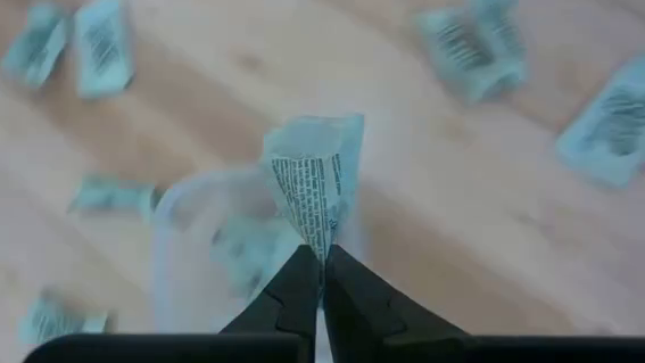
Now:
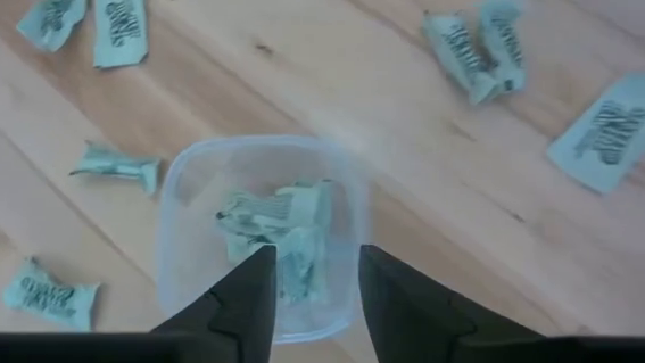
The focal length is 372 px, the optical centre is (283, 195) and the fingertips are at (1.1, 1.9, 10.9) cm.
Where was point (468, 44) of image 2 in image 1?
[461, 40]
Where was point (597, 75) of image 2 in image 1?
[603, 60]
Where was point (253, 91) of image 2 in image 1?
[240, 107]
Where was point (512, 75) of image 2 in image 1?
[511, 68]
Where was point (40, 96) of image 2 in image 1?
[32, 131]
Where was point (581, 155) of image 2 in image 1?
[590, 147]
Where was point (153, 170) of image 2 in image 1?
[148, 197]
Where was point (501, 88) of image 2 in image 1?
[500, 82]
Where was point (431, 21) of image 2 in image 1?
[421, 20]
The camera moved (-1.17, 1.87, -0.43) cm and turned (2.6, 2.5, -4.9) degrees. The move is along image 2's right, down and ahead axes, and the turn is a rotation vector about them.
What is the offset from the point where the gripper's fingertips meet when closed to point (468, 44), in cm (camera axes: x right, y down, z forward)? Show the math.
Same point in image 1: (461, 40)
Lens distortion: small
Without the rotation = (461, 40) rotated by (-2.6, -2.5, 4.9) degrees = (450, 77)
Parallax in y = 77 - 44 = 33 px
Pixels from centre = 77 - 195 = -118 px
Depth = (focal length * move down - pixels from centre * move ahead) / parallax = (372 * 1.87 - (-118) * (-0.43)) / 33 = (695.64 - 50.74) / 33 = 644.9 / 33 = 19.5 cm
Right of the camera = (x - centre x) * depth / focal length = (468 - 283) * 19.5 / 372 = 9.7 cm
Down from the camera = (y - centre y) * depth / focal length = (44 - 195) * 19.5 / 372 = -7.9 cm
Offset = (right, down, depth) - fingertips = (9.7, -7.9, 19.5) - (1.1, 1.9, 10.9) = (8.6, -9.8, 8.6) cm
Between the fingers? no
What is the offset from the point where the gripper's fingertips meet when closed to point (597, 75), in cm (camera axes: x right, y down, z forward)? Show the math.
Same point in image 1: (603, 60)
Lens distortion: small
Without the rotation = (603, 60) rotated by (-2.6, -2.5, 4.9) degrees = (581, 109)
Parallax in y = 109 - 75 = 34 px
Pixels from centre = 109 - 195 = -86 px
Depth = (focal length * move down - pixels from centre * move ahead) / parallax = (372 * 1.87 - (-86) * (-0.43)) / 34 = (695.64 - 36.98) / 34 = 658.66 / 34 = 19.4 cm
Right of the camera ≈ 16.6 cm
Down from the camera ≈ -6.3 cm
Offset = (right, down, depth) - fingertips = (16.6, -6.3, 19.4) - (1.1, 1.9, 10.9) = (15.5, -8.2, 8.5) cm
Between the fingers? no
